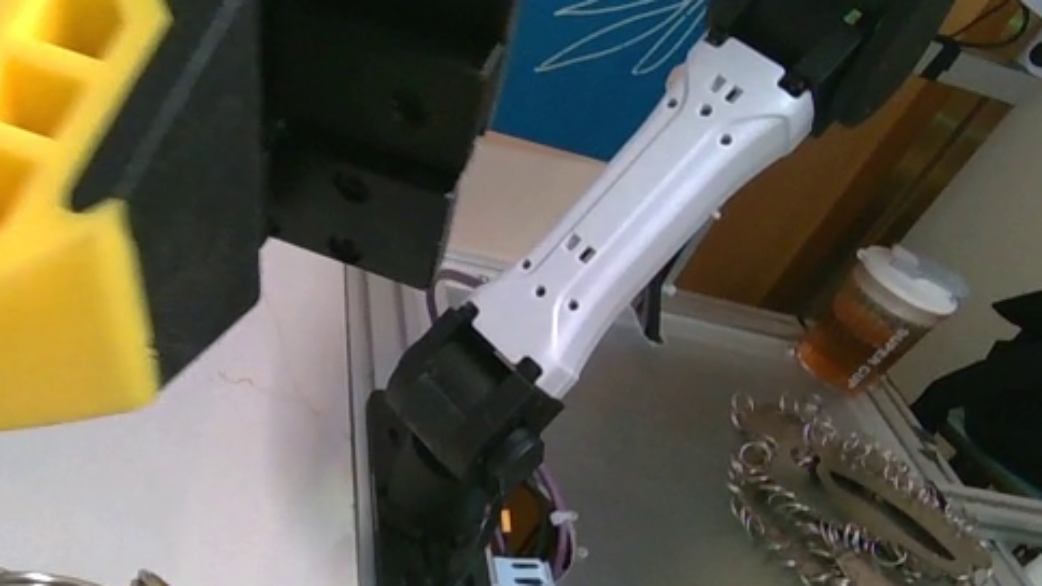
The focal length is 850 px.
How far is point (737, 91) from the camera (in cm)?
40.6
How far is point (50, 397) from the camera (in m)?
0.099
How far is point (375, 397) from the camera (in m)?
0.595
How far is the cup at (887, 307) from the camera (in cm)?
77.8
